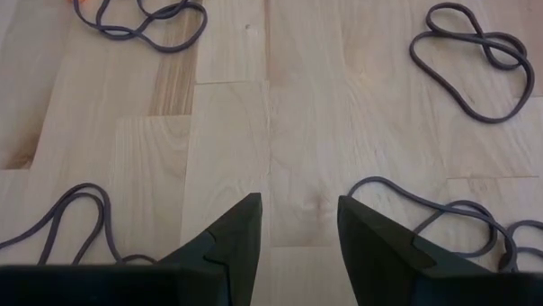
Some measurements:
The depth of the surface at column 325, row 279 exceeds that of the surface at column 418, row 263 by 7.7 cm.
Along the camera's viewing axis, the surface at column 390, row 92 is 16.8 cm out.
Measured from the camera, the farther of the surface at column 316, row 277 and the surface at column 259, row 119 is the surface at column 259, row 119.
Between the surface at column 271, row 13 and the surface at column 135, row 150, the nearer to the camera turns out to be the surface at column 135, row 150.
